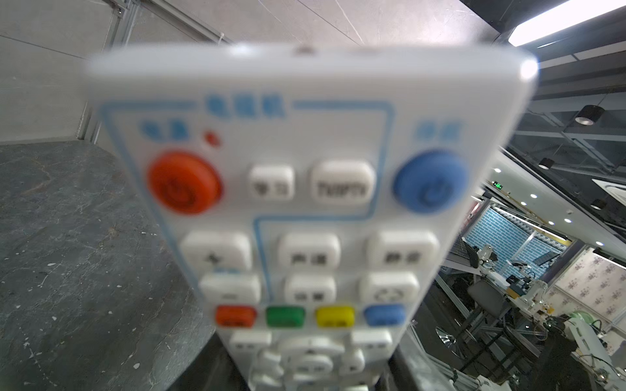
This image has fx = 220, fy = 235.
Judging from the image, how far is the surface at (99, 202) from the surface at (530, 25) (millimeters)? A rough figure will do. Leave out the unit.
1150

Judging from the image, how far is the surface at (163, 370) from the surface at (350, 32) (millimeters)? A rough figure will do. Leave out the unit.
868

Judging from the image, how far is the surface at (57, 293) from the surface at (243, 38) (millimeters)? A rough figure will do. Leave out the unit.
709

